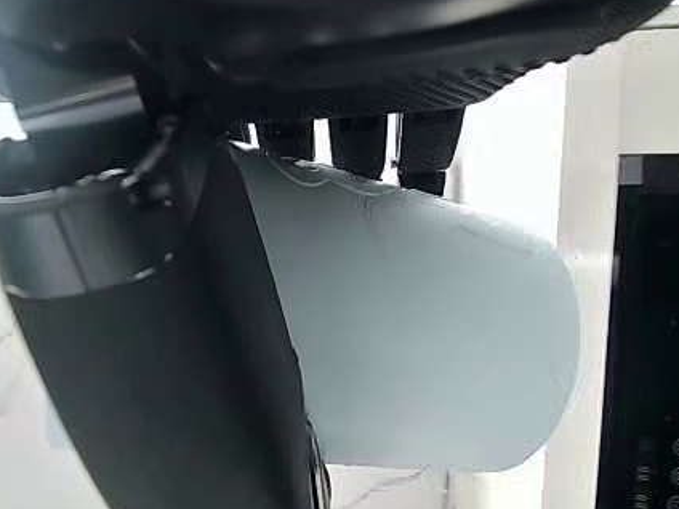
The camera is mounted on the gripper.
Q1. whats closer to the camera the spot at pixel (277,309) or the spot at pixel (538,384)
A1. the spot at pixel (277,309)

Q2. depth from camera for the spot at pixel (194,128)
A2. about 5.7 centimetres

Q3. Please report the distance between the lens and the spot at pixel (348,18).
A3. about 4.9 centimetres

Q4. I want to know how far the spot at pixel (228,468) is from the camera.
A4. about 6.8 centimetres

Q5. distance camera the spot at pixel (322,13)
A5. about 4.9 centimetres

